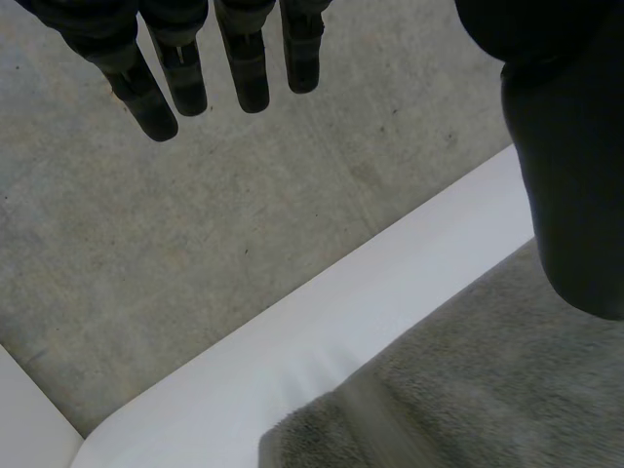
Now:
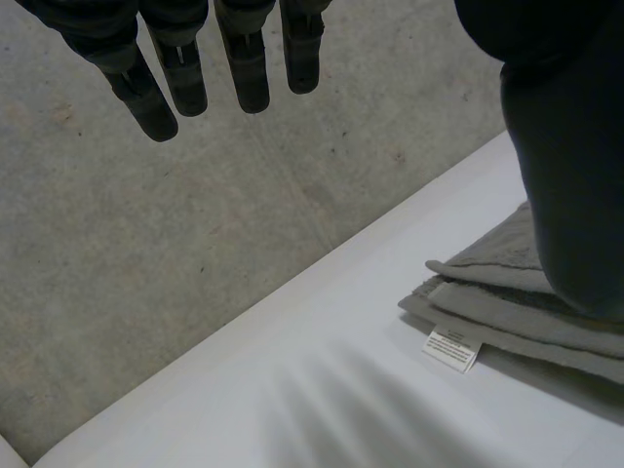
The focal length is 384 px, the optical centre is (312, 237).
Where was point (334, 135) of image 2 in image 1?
[384, 112]
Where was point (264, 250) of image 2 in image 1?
[309, 232]
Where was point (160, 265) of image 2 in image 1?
[205, 246]
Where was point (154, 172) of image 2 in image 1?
[200, 149]
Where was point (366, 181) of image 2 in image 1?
[414, 162]
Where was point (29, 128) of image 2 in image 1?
[75, 102]
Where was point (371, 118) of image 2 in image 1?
[423, 95]
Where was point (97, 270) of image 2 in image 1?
[143, 250]
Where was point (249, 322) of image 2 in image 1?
[296, 306]
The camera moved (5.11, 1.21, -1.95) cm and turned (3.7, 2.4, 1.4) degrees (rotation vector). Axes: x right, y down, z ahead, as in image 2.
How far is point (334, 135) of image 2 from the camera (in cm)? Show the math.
Match in image 1: (384, 112)
Lens distortion: small
Without the rotation = (384, 112) rotated by (-3.7, -2.4, -1.4) degrees = (364, 138)
Parallax in x = 364 - 334 = 30 px
Pixels from centre = 364 - 312 = 52 px
Depth = (focal length * move right - pixels from centre * move ahead) / parallax = (384 * 5.11 - 52 * (-1.95)) / 30 = (1962.24 - (-101.4)) / 30 = 2063.64 / 30 = 68.8 cm
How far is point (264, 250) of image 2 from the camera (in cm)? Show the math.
Match in image 1: (309, 232)
Lens distortion: small
Without the rotation = (309, 232) rotated by (-3.7, -2.4, -1.4) degrees = (293, 257)
Parallax in x = 293 - 264 = 29 px
Pixels from centre = 293 - 312 = -19 px
Depth = (focal length * move right - pixels from centre * move ahead) / parallax = (384 * 5.11 - (-19) * (-1.95)) / 29 = (1962.24 - 37.05) / 29 = 1925.19 / 29 = 66.4 cm
